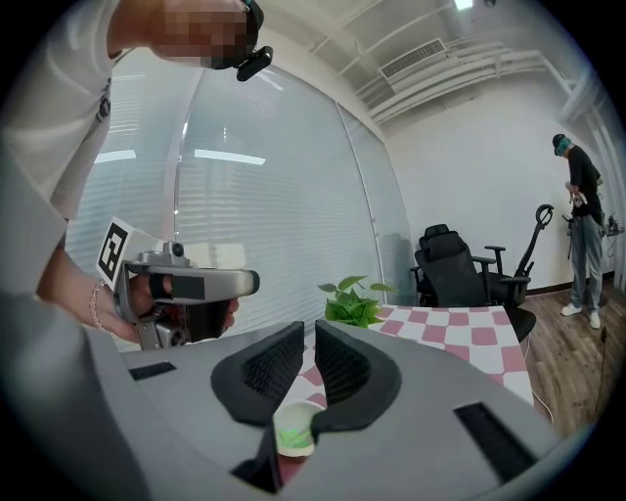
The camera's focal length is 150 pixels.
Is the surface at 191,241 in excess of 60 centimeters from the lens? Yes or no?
no

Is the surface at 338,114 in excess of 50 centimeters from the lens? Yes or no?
yes

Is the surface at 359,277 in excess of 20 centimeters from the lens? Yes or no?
yes

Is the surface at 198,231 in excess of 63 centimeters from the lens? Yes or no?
no

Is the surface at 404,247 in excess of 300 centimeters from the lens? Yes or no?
no

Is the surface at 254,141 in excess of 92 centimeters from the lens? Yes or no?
no

